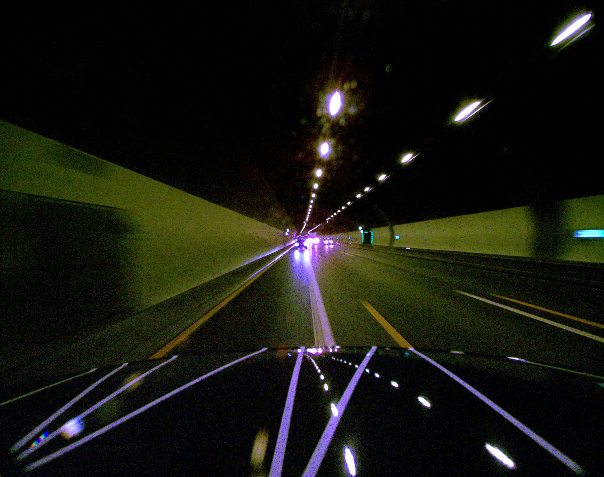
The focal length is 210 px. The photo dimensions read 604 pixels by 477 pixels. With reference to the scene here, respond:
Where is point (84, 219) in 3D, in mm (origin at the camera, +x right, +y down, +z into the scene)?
(-3764, -367, 3641)

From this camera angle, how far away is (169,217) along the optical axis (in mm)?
5918

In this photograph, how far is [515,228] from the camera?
13150 millimetres

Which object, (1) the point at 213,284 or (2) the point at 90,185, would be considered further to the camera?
(1) the point at 213,284

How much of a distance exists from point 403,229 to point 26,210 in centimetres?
3024

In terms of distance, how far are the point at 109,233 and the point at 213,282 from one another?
14.0ft

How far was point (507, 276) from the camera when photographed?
24.2 ft

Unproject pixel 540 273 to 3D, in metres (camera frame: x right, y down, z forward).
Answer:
(7.60, 1.05, 6.81)

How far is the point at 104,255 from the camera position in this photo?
4.02 m

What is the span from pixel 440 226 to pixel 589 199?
10914mm

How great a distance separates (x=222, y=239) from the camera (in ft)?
32.2

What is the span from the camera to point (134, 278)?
15.1ft

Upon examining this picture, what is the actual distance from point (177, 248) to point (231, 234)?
474 cm

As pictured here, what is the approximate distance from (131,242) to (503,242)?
1920 cm

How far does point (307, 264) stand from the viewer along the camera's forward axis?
12.8 metres

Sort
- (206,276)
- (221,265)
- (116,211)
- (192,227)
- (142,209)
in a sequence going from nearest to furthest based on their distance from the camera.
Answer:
(116,211), (142,209), (192,227), (206,276), (221,265)

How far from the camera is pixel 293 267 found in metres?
12.3

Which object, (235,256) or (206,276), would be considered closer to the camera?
(206,276)

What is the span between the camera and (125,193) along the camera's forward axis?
14.5ft

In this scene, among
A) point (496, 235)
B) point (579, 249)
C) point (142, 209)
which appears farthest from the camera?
point (496, 235)

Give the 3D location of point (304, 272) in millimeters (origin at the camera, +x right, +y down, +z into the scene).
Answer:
(47, 1472, 10001)

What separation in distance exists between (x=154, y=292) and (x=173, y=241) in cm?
163

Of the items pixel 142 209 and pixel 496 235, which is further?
pixel 496 235
